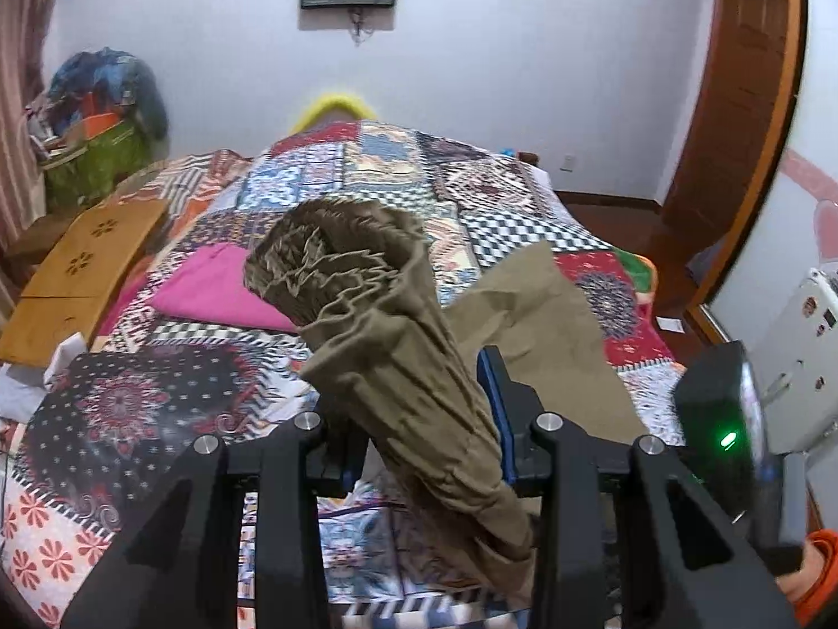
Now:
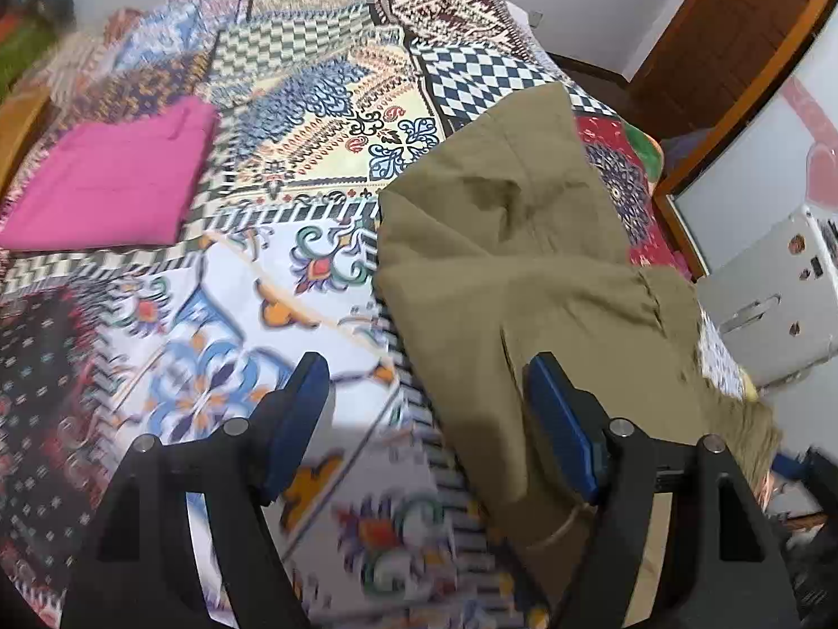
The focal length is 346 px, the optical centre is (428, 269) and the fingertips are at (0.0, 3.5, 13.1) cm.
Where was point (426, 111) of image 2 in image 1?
[470, 264]
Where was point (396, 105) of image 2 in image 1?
[452, 261]
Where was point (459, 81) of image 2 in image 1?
[492, 242]
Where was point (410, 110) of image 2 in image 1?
[461, 264]
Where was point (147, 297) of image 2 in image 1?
[296, 359]
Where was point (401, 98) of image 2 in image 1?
[455, 256]
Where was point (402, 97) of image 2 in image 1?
[456, 256]
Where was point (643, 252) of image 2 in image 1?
[629, 343]
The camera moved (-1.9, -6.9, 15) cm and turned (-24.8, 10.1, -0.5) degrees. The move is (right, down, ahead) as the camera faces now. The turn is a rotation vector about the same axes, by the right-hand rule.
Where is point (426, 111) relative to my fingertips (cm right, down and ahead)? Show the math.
In image 1: (470, 264)
Lens distortion: small
With the camera's turn undone = (470, 264) rotated by (24.8, -10.1, 0.5) degrees = (410, 103)
Parallax in x = 410 - 426 = -16 px
Pixels from centre = 410 - 428 = -18 px
Depth = (focal length * move right - pixels from centre * move ahead) / parallax = (346 * (-1.9) - (-18) * 15) / (-16) = (-657.4 - (-270)) / (-16) = -387.4 / (-16) = 24.2 cm
Right of the camera ≈ -0.1 cm
Down from the camera ≈ -11.9 cm
Offset = (right, down, depth) - fingertips = (-0.1, -11.9, 24.2) - (0.0, 3.5, 13.1) = (-0.1, -15.4, 11.1) cm
Would closing now pinch that exact spot? no
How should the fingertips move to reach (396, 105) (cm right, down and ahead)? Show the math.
In image 1: (452, 261)
Lens distortion: small
With the camera's turn undone = (452, 261) rotated by (24.8, -10.1, 0.5) degrees = (390, 99)
Parallax in x = 390 - 396 = -6 px, too small to triangulate
Depth ≈ 23.8 cm
Right of the camera ≈ -2.4 cm
Down from the camera ≈ -12.3 cm
Offset = (right, down, depth) - fingertips = (-2.4, -12.3, 23.8) - (0.0, 3.5, 13.1) = (-2.4, -15.8, 10.7) cm
Would closing now pinch that exact spot? no
